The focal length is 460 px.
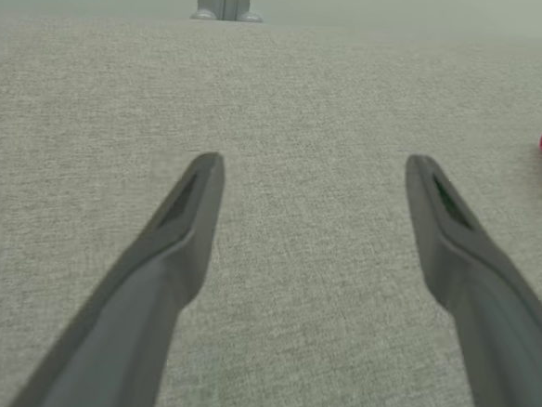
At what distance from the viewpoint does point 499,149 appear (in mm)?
264

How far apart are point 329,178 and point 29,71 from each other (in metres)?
0.177

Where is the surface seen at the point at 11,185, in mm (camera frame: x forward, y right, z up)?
(192, -107, 8)

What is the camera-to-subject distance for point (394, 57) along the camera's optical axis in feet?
1.118

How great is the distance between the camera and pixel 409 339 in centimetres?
17.3

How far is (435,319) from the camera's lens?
18.0cm

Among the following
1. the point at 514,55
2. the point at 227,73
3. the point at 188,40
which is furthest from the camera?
the point at 514,55

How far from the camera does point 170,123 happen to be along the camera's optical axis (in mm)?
234

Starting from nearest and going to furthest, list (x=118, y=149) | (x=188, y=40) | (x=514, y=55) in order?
(x=118, y=149) < (x=188, y=40) < (x=514, y=55)

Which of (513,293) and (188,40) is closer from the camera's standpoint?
(513,293)

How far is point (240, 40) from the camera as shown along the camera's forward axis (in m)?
0.318

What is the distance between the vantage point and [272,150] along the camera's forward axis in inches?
9.07

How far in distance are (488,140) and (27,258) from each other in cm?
24.8

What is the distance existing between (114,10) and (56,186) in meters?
0.491

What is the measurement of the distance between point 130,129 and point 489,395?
19.9 centimetres

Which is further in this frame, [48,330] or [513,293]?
[48,330]

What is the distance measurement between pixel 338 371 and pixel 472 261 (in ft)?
0.325

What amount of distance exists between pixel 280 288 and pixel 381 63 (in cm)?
21.5

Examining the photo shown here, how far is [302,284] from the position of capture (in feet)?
0.592

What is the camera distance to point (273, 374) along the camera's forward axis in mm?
158

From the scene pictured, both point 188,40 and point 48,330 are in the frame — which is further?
point 188,40

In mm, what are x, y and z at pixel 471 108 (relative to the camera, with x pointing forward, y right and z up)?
(293, 136, 64)

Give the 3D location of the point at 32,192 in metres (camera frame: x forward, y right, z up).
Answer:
(0.191, -0.097, 0.005)
